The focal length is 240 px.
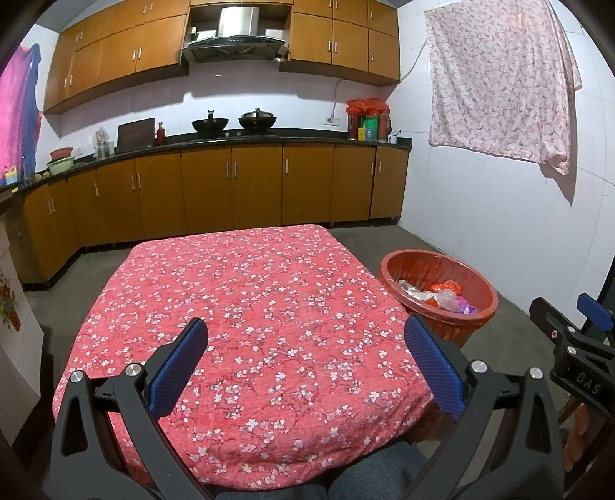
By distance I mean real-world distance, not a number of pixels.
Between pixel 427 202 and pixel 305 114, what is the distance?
4.458ft

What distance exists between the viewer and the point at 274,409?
193mm

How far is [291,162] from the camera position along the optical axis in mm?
1647

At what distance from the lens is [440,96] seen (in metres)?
1.318

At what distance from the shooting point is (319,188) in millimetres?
1789

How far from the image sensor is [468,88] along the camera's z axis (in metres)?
1.056

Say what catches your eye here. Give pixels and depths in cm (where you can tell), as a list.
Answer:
- red plastic basket [477,319]: 30.0 cm
- floral cloth [500,77]
- table [261,308]: 33.2 cm

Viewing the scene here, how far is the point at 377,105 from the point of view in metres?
1.912

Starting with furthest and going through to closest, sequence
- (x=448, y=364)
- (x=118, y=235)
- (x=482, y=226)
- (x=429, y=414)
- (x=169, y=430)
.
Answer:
(x=118, y=235) → (x=482, y=226) → (x=429, y=414) → (x=169, y=430) → (x=448, y=364)

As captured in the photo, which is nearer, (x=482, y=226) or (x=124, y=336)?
(x=124, y=336)

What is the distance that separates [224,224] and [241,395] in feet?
5.367

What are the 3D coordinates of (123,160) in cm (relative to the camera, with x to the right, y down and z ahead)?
(-133.3, -64.7, 124.6)

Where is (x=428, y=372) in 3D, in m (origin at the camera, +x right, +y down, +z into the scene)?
(0.050, 0.050, 0.079)

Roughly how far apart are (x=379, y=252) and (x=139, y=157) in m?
1.865

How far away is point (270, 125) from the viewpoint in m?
1.691

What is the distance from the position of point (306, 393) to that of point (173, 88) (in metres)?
2.394

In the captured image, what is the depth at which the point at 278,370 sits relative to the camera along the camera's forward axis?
237mm

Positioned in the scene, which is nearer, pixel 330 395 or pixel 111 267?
pixel 330 395
